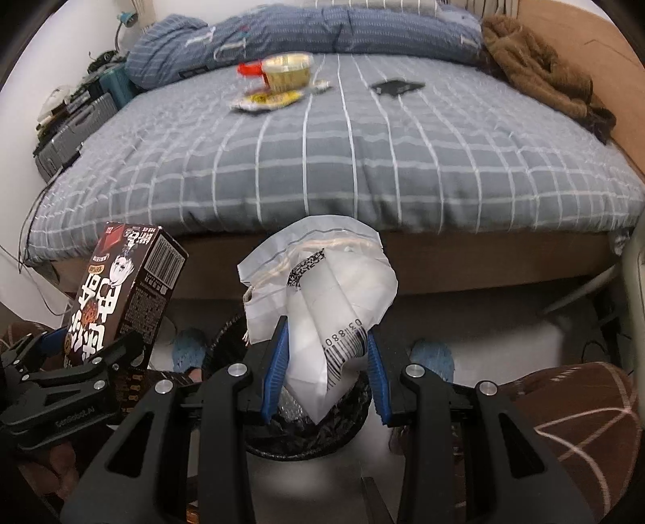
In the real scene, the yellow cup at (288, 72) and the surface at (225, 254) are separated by 29.7 cm, point to point.
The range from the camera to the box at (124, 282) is 11.9 cm.
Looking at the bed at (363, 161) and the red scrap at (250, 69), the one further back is the red scrap.
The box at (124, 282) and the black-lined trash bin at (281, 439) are 36.8 cm apart.
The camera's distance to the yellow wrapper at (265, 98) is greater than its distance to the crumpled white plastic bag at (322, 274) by 21.2 cm.
